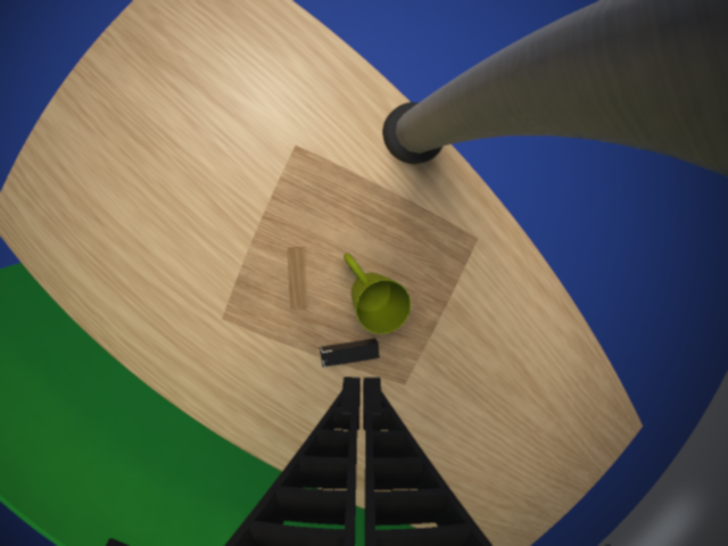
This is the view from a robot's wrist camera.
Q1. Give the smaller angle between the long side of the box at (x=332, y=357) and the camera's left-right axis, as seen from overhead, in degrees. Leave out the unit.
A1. 5

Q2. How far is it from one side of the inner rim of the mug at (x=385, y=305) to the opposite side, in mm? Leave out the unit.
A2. 70

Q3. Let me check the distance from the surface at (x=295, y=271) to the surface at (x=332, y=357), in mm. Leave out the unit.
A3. 136

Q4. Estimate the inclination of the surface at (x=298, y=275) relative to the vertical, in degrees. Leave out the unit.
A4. 90

